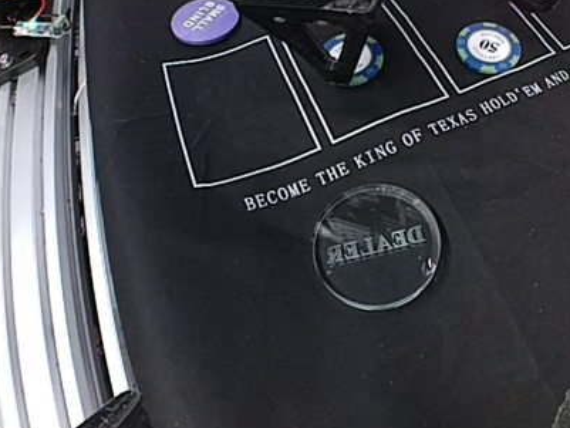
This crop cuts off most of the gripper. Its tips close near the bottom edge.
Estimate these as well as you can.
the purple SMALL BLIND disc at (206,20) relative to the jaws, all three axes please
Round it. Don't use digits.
Left ten centimetres, up five centimetres, forward twenty-six centimetres.
